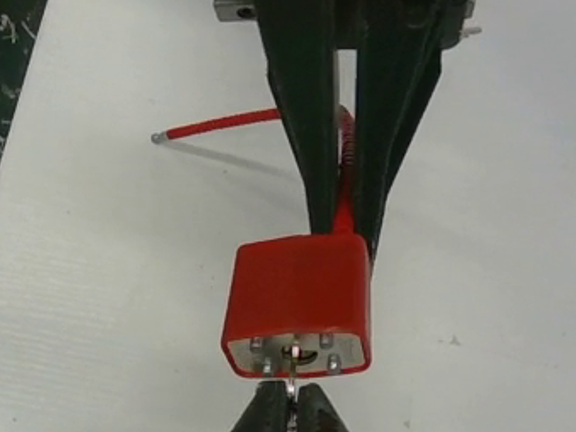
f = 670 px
### How far forward is the red block seen at (301, 288), measured from the fingertips along where the gripper points? [cm]
2.1 cm

### My fingers vs the red block seen at (301, 288): how far apart, left to right? [cm]
0.2 cm to the right

